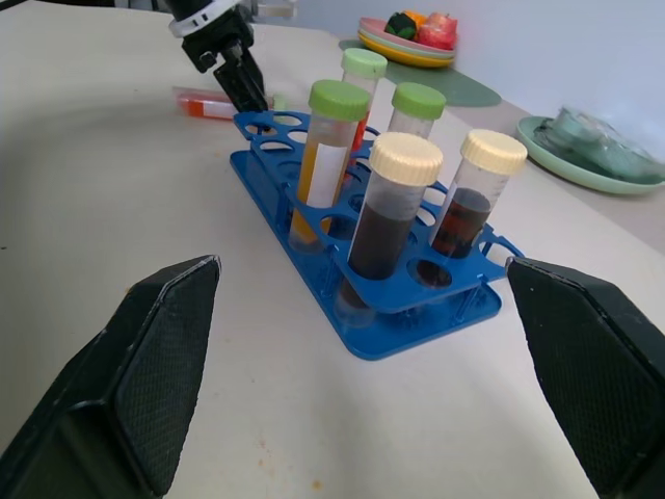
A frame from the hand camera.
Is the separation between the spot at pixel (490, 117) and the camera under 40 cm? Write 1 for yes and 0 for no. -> 0
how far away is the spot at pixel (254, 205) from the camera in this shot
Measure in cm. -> The depth is 33.6 cm.
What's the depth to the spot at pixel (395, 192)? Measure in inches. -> Depth: 7.9 in.
